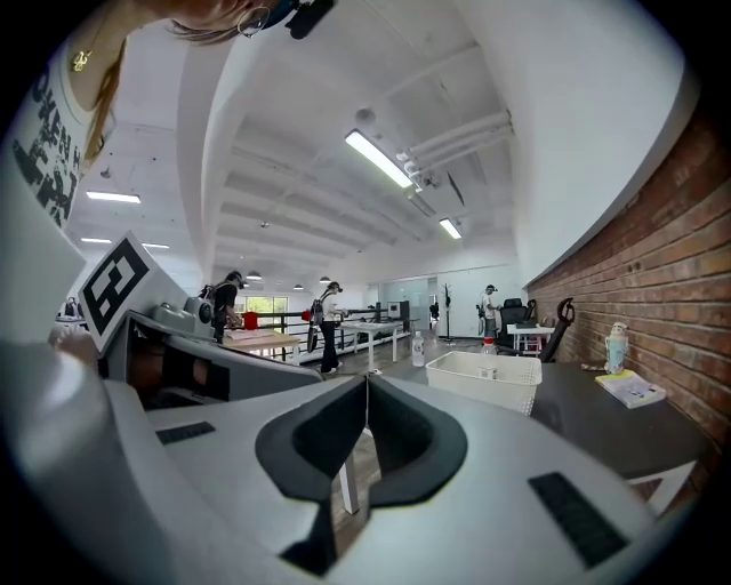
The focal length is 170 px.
Could you estimate how far the box located at column 484, row 382 is from the camera?
Answer:
0.39m
Say which is nearer to the lens: the spot at column 214, row 245 or the bottle located at column 489, row 339.
Answer:
the bottle located at column 489, row 339
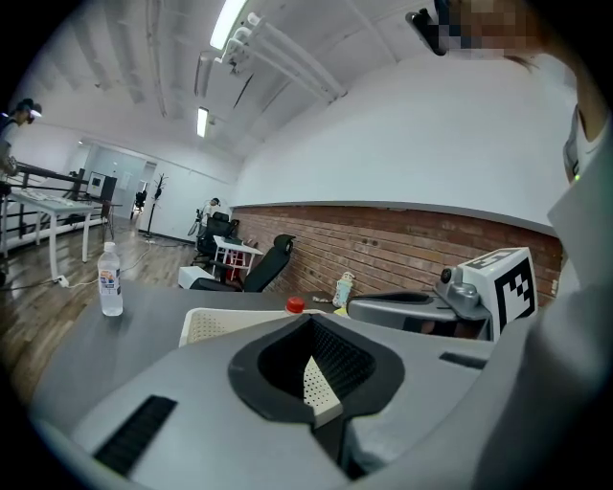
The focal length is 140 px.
Could you estimate how far the red cap located at column 295, row 305 is from the camera?
Answer:
0.24m
Say which is nearer to the lens: the spot at column 189, row 152 or the spot at column 282, row 264.
Answer:
the spot at column 282, row 264
